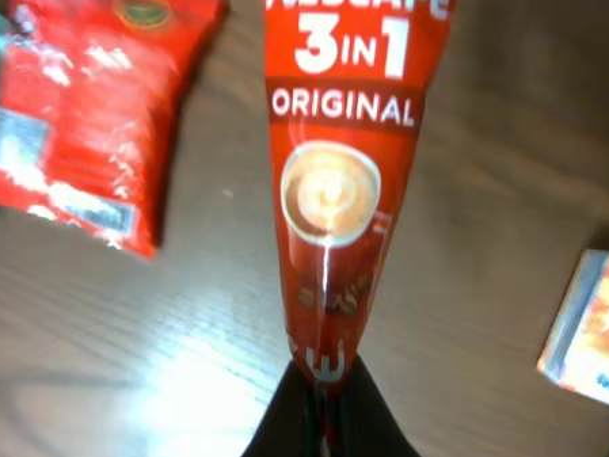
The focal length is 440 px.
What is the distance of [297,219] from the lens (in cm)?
7.2

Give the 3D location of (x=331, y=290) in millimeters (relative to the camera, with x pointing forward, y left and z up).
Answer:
(71, -4, -10)

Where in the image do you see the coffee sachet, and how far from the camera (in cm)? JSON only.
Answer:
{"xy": [331, 193], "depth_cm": 6.9}

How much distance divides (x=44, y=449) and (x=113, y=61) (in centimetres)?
24.0

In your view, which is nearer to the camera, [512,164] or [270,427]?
[270,427]

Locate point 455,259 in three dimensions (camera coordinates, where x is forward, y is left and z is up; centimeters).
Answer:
(25.1, -8.7, -1.8)

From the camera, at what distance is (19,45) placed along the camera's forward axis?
0.760 feet

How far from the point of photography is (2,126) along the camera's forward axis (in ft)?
0.771

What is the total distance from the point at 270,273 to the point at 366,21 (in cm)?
20.8

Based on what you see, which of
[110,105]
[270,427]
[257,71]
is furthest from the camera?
[257,71]

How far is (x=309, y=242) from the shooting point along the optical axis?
71 mm

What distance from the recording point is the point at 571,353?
22.1 cm

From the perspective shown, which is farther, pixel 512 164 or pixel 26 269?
pixel 26 269

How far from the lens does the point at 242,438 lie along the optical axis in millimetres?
266

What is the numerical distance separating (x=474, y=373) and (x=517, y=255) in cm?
7.3

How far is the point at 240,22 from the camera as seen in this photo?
260 millimetres

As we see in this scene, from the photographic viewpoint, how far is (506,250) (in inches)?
9.76

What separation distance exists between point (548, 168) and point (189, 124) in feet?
0.688
